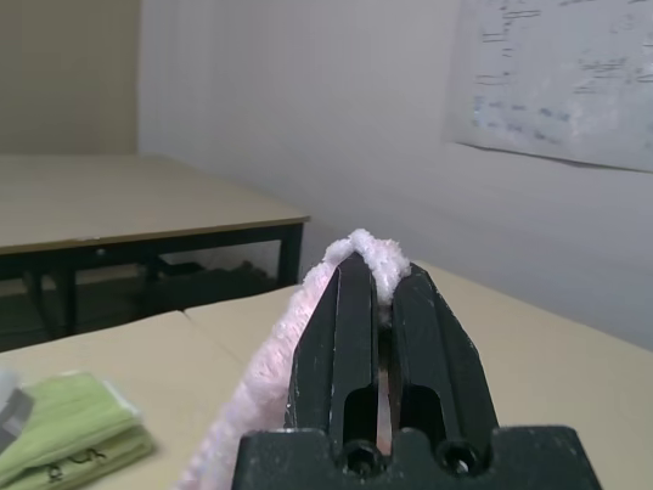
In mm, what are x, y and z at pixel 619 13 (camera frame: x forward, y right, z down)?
(1067, 674, -531)

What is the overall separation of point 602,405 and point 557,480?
703mm

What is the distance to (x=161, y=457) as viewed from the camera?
46.8 centimetres

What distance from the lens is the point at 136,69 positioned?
7.630 feet

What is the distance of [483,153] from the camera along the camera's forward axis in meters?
1.345

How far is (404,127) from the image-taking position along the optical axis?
1520 mm

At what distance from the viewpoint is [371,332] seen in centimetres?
9.3

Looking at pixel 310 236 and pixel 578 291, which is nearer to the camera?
pixel 578 291

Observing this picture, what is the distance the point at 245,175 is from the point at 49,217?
105.4 cm

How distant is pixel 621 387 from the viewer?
700mm

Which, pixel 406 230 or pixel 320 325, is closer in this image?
pixel 320 325

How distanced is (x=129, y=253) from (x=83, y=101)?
1.434m

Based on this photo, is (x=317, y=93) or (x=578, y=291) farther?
(x=317, y=93)

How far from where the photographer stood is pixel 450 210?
4.737 feet

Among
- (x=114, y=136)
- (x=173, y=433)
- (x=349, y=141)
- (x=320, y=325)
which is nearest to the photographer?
(x=320, y=325)

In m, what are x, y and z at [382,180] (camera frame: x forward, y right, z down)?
(1.610, 0.191, -0.218)

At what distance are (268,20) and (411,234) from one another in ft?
3.503

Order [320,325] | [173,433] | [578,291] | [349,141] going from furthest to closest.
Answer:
[349,141] → [578,291] → [173,433] → [320,325]

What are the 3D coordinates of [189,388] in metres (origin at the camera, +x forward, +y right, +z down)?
(0.580, -0.164, 0.172)

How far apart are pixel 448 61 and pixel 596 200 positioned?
1.870ft

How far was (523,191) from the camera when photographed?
128.2 cm

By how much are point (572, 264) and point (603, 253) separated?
0.265 feet

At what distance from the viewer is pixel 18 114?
80.23 inches
